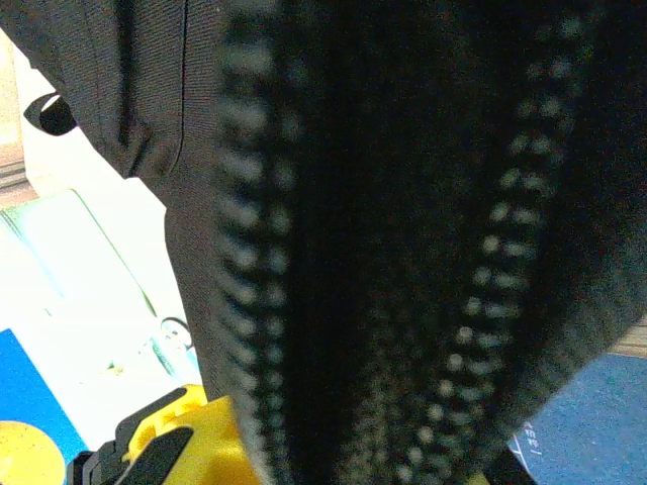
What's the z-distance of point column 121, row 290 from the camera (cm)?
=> around 49.0 cm
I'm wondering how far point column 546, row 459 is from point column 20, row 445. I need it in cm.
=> around 70.4 cm
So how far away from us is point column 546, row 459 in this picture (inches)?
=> around 7.1 in
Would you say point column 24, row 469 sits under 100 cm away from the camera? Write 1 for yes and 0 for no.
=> 1
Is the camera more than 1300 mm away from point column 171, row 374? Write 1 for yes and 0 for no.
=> 0
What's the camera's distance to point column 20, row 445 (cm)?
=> around 57.8 cm
